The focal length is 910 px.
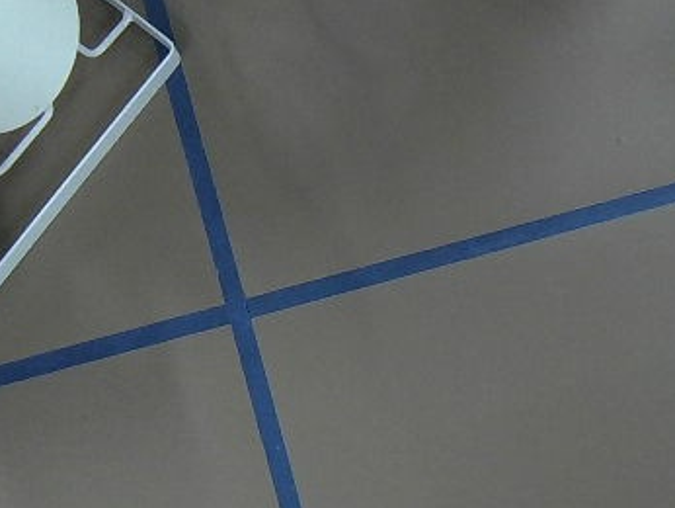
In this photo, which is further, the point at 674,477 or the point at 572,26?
the point at 572,26

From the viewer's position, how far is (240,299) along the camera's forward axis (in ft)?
1.473

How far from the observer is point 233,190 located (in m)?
0.458

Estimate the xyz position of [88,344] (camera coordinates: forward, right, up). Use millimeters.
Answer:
(449, -118, -44)

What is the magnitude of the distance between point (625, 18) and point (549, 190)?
99 mm

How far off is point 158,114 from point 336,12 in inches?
3.99

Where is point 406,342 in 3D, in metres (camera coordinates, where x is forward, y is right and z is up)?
(0.442, 0.034, -0.043)

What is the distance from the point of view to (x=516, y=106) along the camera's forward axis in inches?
18.03

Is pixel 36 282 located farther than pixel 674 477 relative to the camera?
Yes

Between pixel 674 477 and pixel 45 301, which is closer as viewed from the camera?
pixel 674 477

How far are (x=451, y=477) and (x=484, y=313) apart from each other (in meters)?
0.082

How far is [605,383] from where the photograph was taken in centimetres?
43.4

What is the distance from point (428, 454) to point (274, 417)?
0.076 metres

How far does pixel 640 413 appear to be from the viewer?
431 mm

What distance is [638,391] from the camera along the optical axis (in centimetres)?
43.2

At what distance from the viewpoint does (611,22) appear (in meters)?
0.463

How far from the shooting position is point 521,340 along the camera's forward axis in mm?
439

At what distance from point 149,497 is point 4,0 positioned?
0.224 meters

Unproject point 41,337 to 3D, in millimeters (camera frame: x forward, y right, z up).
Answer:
(450, -139, -40)

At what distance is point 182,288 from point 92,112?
9.6cm

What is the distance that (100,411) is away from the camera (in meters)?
0.443
